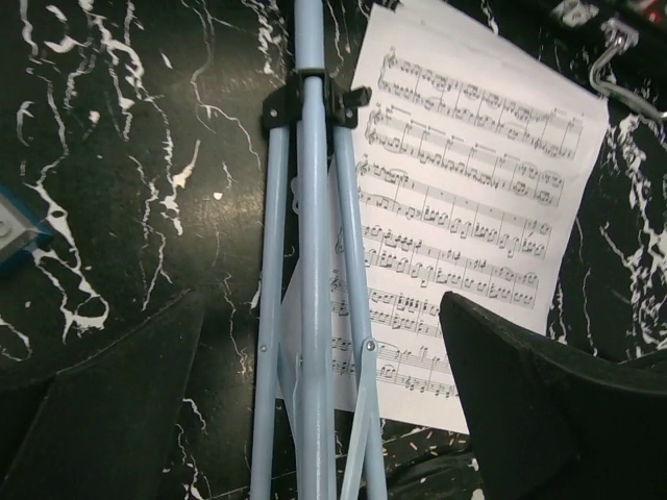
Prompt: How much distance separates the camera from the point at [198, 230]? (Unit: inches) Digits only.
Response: 10.6

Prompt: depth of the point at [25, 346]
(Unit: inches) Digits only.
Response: 9.5

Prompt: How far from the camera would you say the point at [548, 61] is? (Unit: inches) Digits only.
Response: 13.6

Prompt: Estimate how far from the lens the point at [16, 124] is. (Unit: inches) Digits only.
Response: 9.7

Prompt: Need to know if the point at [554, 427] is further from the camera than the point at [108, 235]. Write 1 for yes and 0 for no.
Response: 0

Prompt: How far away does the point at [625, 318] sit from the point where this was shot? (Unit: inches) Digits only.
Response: 14.1

